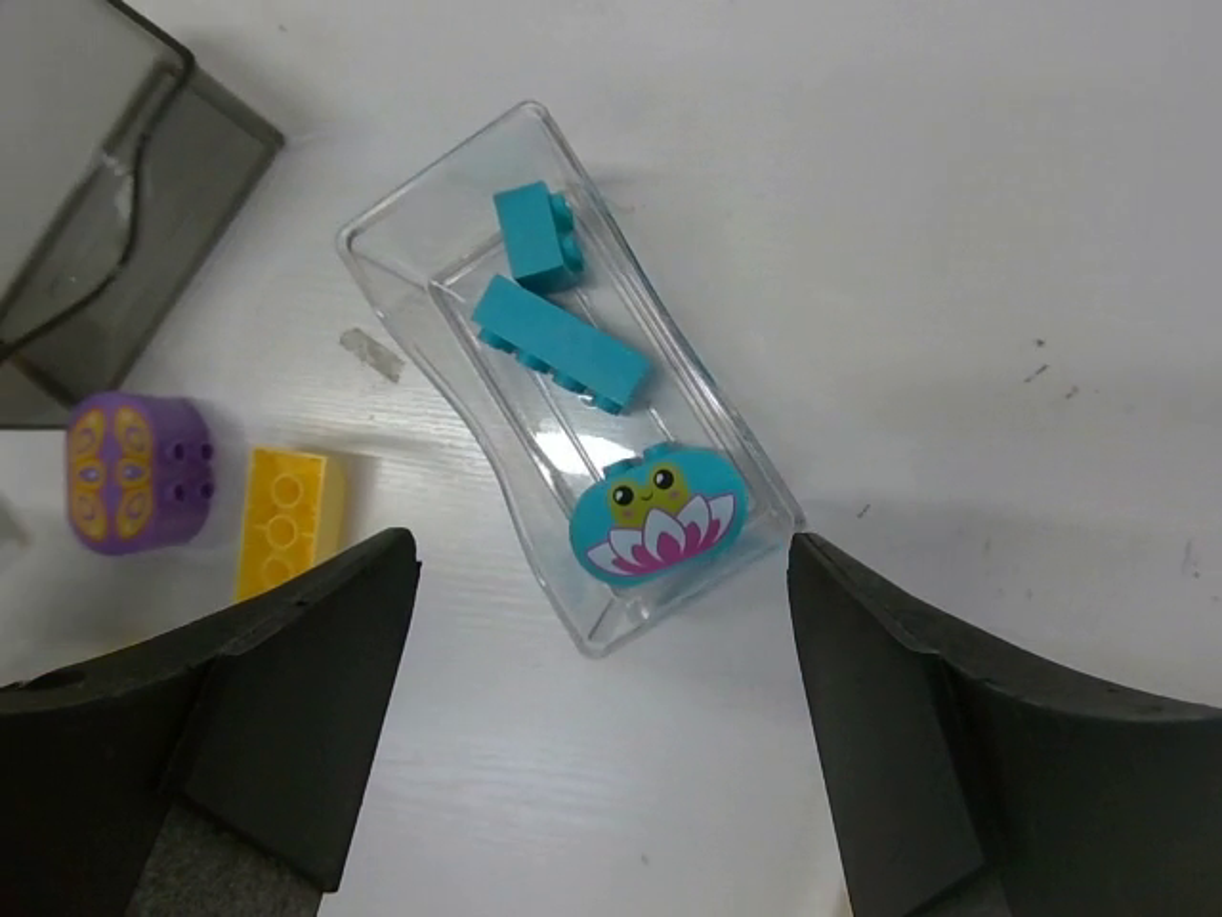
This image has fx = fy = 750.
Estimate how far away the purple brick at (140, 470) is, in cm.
28.5
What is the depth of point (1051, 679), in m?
0.08
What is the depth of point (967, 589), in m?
0.28
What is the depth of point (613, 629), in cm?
29.4
